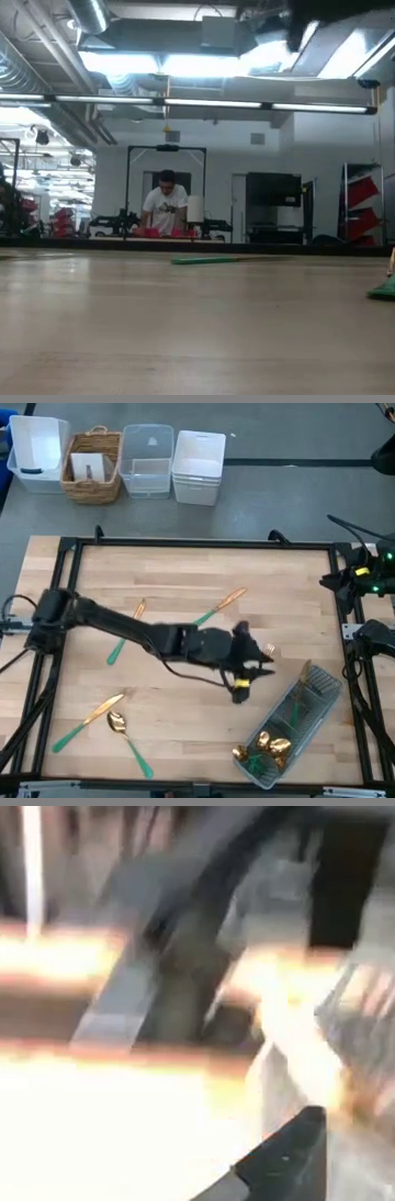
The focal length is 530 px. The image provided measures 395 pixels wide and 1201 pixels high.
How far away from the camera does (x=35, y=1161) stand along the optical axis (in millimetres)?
397

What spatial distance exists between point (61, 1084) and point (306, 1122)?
1.285 feet

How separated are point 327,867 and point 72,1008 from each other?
0.407m

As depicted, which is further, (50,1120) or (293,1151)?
(50,1120)

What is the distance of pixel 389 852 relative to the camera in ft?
2.393

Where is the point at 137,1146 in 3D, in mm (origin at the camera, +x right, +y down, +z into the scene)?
(-43, 106, 402)

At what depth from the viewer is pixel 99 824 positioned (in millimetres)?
764

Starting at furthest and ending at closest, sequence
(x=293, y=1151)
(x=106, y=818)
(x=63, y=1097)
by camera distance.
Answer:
(x=106, y=818), (x=63, y=1097), (x=293, y=1151)

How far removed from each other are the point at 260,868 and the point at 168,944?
94mm

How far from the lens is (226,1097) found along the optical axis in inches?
17.26

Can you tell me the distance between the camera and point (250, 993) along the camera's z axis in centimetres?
56.1

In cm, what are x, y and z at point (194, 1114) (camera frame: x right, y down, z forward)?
(-0.1, 8.8, 42.5)

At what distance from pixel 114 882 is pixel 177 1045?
0.139 m

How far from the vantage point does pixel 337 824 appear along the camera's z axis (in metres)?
0.688

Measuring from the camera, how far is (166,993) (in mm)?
441

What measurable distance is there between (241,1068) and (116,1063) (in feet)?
0.350

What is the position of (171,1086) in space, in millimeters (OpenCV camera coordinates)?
(-20, 70, 452)

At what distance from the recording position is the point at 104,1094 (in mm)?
449

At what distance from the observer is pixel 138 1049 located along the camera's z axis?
1.553 feet

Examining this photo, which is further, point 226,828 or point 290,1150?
point 226,828

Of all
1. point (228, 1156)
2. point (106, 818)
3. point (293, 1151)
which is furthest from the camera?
point (106, 818)

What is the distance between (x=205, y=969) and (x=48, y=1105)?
0.164 m

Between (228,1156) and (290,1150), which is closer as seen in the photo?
(290,1150)
